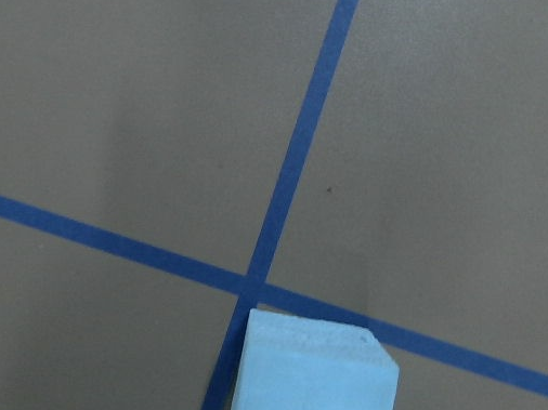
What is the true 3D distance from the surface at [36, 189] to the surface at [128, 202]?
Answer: Close to 4.6 centimetres.
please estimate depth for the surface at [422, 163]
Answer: Approximately 24.9 centimetres.
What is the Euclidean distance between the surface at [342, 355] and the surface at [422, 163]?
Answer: roughly 10.6 centimetres
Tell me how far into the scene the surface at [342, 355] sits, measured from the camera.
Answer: 19.5 centimetres, roughly.
